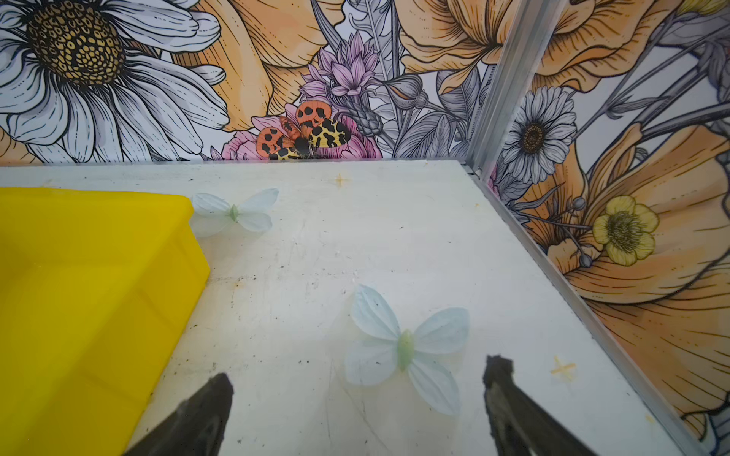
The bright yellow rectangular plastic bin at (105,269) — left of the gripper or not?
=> yep
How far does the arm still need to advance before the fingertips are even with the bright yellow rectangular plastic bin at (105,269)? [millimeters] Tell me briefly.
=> Around 138 mm forward.
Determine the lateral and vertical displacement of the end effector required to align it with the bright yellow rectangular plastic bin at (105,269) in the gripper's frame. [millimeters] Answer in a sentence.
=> Move 230 mm left and 40 mm down.
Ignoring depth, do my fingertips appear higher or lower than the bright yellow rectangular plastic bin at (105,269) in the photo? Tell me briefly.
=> The fingertips are lower in the photo.
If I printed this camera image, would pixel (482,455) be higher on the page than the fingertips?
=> Nope.
